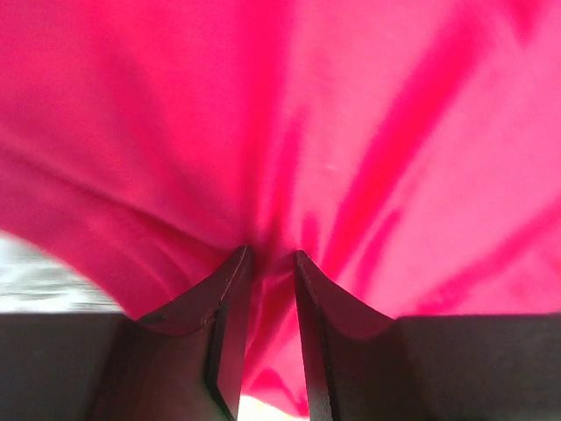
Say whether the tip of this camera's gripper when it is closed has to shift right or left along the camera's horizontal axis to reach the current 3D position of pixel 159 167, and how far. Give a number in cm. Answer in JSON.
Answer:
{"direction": "left", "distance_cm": 3.7}

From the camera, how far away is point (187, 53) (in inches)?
3.91

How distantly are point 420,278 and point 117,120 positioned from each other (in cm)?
15.8

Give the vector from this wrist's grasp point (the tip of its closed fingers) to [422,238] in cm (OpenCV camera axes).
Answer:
(7.2, -0.6, 1.3)

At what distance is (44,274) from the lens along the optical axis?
0.130 metres

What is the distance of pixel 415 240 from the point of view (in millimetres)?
161

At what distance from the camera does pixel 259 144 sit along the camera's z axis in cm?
11.7

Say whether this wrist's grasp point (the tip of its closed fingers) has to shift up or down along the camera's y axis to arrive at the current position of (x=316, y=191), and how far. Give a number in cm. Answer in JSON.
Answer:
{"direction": "up", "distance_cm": 2.7}

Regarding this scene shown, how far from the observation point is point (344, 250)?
15.4 centimetres

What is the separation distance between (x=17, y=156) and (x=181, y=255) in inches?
2.50

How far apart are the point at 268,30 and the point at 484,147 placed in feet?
0.338

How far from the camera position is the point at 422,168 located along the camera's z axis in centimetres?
13.8

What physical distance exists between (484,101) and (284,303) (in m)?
0.118

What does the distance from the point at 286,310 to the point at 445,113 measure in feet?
0.355

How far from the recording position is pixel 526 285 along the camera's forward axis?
0.677ft

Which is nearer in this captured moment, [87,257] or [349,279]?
[87,257]

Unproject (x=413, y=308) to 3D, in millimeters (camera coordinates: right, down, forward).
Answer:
(79, 53, 193)

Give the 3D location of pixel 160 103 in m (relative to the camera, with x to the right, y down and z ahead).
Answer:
(-0.034, -0.034, 0.105)

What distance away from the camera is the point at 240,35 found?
99mm

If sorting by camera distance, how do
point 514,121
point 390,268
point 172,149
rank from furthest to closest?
point 390,268 > point 514,121 > point 172,149

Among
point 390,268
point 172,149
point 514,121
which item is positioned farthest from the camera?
point 390,268

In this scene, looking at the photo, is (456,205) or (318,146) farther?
(456,205)

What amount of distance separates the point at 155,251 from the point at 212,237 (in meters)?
0.023

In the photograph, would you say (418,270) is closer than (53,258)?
No

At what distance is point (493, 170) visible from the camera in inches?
5.99

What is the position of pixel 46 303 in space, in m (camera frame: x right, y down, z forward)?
(-0.092, 0.036, 0.137)

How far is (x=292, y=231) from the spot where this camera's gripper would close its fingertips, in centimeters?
1.7
